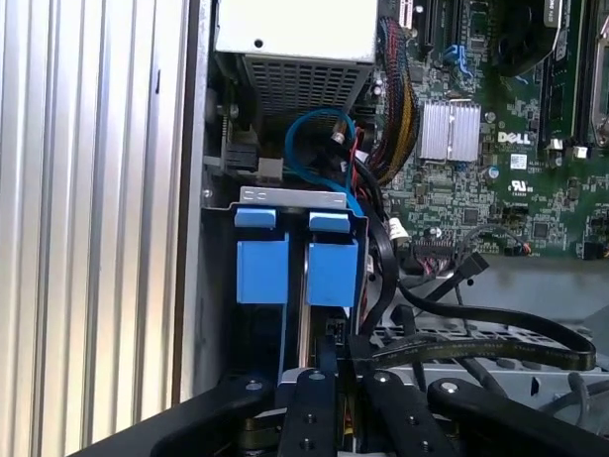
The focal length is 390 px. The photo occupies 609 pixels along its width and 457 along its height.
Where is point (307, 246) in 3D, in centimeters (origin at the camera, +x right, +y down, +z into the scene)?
(0.1, 0.8, 16.6)

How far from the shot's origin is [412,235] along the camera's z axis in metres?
0.299

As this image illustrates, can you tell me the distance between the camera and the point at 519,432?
8.5 cm

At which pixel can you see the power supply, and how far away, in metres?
(295, 23), 0.150 metres

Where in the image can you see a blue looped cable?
[314, 138]

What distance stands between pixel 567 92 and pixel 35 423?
480 millimetres

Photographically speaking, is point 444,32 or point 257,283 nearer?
point 257,283

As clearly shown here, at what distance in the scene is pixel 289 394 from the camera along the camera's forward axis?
0.111 m

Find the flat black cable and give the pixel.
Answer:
(487, 347)

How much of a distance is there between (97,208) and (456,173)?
283 mm

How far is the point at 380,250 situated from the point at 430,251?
115 mm

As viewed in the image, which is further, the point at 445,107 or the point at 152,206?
the point at 152,206

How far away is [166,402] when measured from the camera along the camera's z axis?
1.036ft

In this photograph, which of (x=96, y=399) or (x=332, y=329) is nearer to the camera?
(x=332, y=329)

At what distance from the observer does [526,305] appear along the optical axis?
1.049 feet

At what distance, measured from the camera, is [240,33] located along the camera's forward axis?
149mm

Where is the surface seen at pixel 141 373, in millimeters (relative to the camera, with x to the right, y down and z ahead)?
(-133, 117, 316)

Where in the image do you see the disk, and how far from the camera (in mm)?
[329, 272], 163 mm

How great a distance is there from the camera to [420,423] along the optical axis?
8.7 cm

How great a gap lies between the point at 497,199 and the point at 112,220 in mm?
304

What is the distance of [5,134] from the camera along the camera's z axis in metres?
0.306

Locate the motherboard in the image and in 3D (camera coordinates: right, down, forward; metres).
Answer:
(487, 177), at (0.141, -0.039, 0.299)
